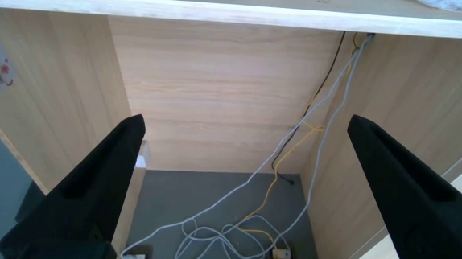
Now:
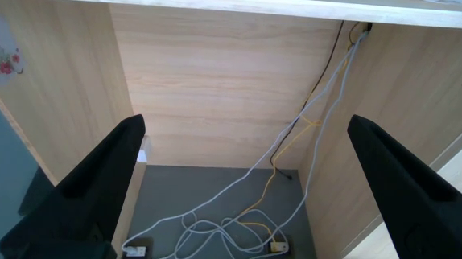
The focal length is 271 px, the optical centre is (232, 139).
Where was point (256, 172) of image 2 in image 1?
[258, 178]
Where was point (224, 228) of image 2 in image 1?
[225, 235]
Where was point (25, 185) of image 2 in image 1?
[22, 192]
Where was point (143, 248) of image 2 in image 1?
[142, 256]
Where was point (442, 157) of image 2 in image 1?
[454, 168]
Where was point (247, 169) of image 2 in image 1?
[248, 174]
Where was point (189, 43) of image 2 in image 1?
[189, 47]
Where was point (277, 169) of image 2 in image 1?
[278, 174]
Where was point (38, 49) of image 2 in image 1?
[29, 58]
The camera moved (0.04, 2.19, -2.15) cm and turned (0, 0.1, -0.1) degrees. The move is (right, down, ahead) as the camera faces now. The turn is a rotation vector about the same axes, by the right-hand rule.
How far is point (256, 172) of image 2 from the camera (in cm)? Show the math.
Same point in image 1: (258, 178)
Lens distortion: small
With the camera's turn undone = (258, 178) rotated by (0, -0.1, 0.1) degrees = (257, 178)
Parallax in y = 178 − 172 = 6 px, too small to triangulate
Depth ≈ 128.9 cm
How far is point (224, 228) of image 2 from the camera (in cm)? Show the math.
Same point in image 1: (225, 235)
Lens distortion: small
With the camera's turn undone = (225, 235) rotated by (0, -0.1, 0.1) degrees = (224, 235)
Parallax in y = 235 − 228 = 7 px, too small to triangulate
Depth ≈ 112.3 cm
